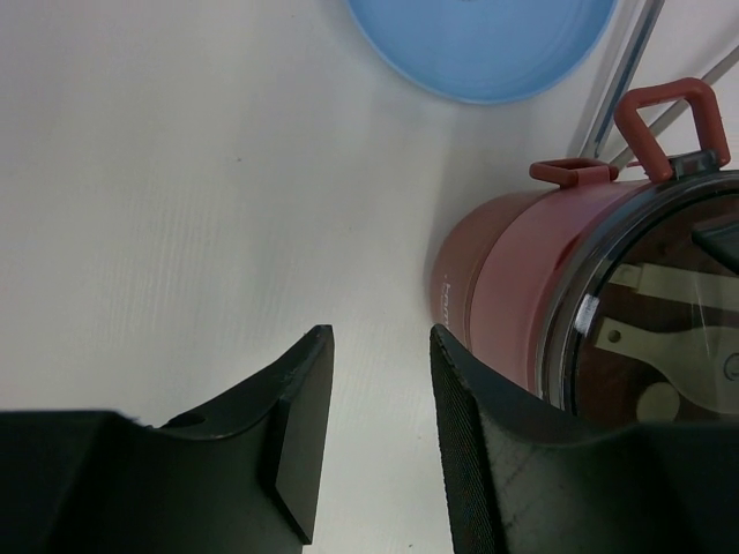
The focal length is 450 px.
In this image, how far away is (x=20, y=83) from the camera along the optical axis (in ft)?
0.887

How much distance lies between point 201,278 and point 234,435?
0.866ft

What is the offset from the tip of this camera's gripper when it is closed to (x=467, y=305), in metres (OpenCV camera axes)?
(0.048, -0.004, 0.092)

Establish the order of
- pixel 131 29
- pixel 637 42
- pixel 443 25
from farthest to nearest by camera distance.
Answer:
1. pixel 637 42
2. pixel 443 25
3. pixel 131 29

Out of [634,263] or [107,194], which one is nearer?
[634,263]

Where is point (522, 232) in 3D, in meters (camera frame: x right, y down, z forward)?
(0.070, -0.022, 0.215)

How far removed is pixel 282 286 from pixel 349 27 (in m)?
0.181

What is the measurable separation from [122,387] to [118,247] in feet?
0.312

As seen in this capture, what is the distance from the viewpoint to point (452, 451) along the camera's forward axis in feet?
0.338

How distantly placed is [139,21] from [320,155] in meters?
0.136

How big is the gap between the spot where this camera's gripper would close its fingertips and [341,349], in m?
0.183

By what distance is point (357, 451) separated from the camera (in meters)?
0.341

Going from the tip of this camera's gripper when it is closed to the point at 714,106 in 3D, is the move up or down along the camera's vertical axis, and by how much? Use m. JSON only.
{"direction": "up", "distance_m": 0.083}

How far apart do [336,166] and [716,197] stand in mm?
217

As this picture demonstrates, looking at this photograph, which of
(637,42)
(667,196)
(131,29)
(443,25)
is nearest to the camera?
(667,196)

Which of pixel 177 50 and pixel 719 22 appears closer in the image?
pixel 177 50

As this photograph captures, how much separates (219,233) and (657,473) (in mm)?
301

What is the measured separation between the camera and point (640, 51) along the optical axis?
0.335 meters

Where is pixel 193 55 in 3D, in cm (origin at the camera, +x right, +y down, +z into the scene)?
(-11.6, -14.1, 28.5)

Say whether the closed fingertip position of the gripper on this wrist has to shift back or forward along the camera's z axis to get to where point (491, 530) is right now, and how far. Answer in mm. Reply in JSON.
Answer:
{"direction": "back", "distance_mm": 81}

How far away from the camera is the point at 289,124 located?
30.1 cm

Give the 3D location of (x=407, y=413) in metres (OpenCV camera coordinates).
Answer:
(0.024, 0.104, 0.344)

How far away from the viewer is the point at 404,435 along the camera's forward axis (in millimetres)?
346

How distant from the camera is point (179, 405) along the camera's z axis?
0.313 m

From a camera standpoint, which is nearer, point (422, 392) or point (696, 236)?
point (696, 236)

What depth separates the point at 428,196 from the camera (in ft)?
1.063

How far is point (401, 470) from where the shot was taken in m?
0.350
